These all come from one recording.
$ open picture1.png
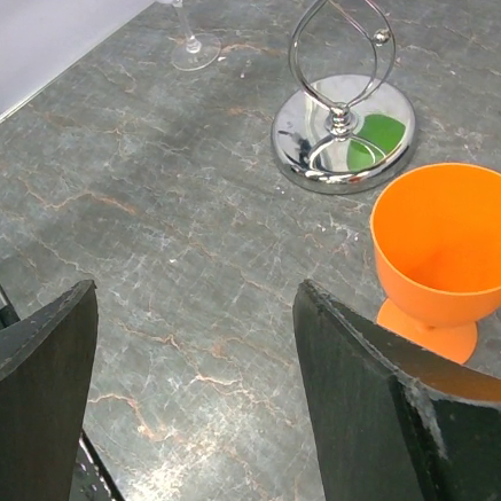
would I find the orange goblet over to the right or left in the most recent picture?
Right.
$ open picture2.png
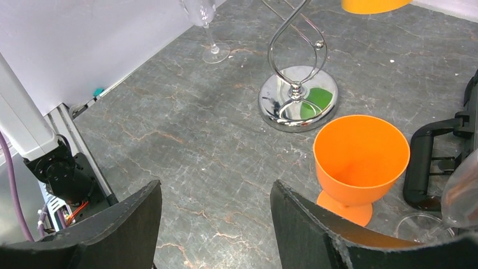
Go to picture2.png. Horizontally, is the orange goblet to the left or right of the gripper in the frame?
Right.
